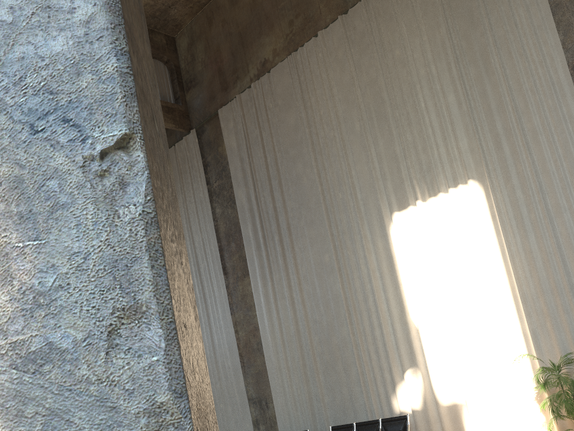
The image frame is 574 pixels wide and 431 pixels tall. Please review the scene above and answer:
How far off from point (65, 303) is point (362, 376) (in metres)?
11.0

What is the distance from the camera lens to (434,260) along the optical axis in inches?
410

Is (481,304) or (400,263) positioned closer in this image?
(481,304)

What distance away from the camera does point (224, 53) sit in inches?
603

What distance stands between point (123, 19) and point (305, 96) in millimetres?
12127

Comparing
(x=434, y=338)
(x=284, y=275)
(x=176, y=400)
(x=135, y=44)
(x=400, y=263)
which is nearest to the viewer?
(x=176, y=400)

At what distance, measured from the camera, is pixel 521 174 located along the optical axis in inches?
376

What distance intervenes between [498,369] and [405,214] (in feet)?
10.6

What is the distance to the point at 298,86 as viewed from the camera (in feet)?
43.2

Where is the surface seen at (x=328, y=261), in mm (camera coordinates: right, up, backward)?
(861, -937, -12176)

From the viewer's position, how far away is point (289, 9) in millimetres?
13817

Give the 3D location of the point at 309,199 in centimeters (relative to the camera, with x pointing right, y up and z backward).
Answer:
(49, 32, -1269)

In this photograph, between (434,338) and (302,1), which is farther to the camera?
(302,1)

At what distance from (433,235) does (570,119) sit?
283 cm

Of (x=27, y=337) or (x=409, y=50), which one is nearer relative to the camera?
(x=27, y=337)

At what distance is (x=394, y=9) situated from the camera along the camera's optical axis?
11592mm

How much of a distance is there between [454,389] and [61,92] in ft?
32.9

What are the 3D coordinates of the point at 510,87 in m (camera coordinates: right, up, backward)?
(3.58, 2.03, -9.82)

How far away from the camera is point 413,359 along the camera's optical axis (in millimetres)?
10551

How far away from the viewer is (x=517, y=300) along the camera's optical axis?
938 centimetres

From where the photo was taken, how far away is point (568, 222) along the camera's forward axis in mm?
8937

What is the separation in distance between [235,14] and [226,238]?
5392mm

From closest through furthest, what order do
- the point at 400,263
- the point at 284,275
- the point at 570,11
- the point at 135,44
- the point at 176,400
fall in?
1. the point at 176,400
2. the point at 135,44
3. the point at 570,11
4. the point at 400,263
5. the point at 284,275
